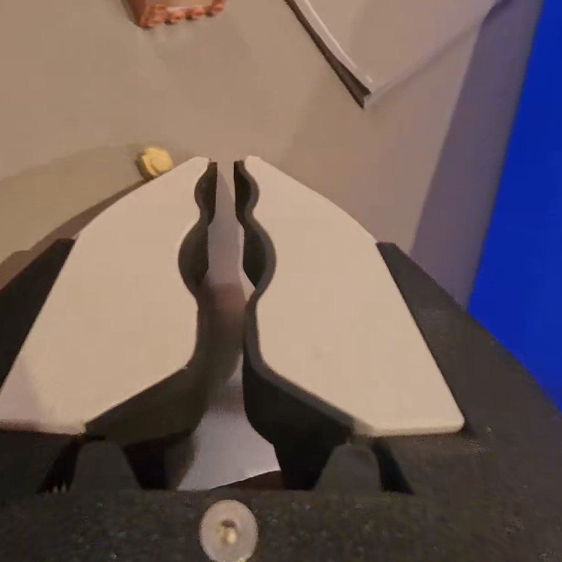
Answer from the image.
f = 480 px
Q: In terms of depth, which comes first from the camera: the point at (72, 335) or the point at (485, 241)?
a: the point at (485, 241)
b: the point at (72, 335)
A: b: the point at (72, 335)
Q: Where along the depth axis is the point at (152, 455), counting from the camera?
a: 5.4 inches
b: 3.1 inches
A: a: 5.4 inches
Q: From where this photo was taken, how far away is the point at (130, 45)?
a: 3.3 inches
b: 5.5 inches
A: b: 5.5 inches
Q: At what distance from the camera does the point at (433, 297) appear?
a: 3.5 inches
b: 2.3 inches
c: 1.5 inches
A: a: 3.5 inches
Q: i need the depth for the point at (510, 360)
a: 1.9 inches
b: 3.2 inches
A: b: 3.2 inches
